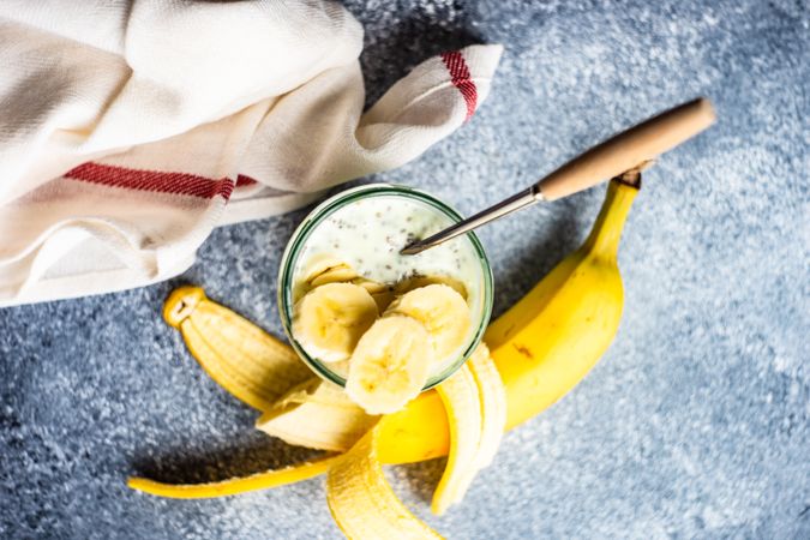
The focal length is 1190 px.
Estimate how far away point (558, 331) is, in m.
0.490
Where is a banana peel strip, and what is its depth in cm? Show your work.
Location: (235, 483)
Edges: (127, 485), (341, 456)
Size in the image = √((341 - 127)² + (485 - 456)²) = 216 px
True size ≈ 9.4 cm
Depth = focal length × true size / size in the image = 1190 × 9.4 / 216 = 51.8 cm
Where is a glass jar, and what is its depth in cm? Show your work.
Location: (327, 213)
Edges: (281, 258), (490, 292)
Size in the image = √((490 - 281)² + (292 - 258)²) = 212 px
True size ≈ 8.4 cm
Depth = focal length × true size / size in the image = 1190 × 8.4 / 212 = 47.2 cm
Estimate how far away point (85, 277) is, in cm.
50.6
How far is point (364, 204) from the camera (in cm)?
47.3
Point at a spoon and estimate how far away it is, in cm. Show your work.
Location: (594, 167)
Edges: (402, 253), (712, 109)
Size in the image = √((712 - 402)² + (253 - 109)²) = 342 px
True size ≈ 11.3 cm
Depth = focal length × true size / size in the image = 1190 × 11.3 / 342 = 39.3 cm
